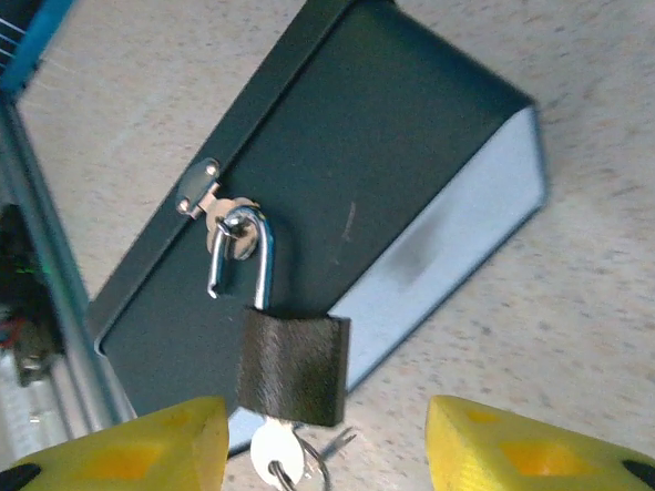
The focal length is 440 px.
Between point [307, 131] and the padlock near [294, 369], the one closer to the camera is the padlock near [294, 369].
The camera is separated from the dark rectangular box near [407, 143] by 11.9 centimeters.
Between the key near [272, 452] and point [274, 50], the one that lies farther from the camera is point [274, 50].
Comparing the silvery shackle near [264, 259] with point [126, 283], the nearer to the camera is the silvery shackle near [264, 259].
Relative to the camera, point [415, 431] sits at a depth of 22.8 centimeters.
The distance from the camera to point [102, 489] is 5.7 centimeters.
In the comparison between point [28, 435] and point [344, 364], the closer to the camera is point [344, 364].
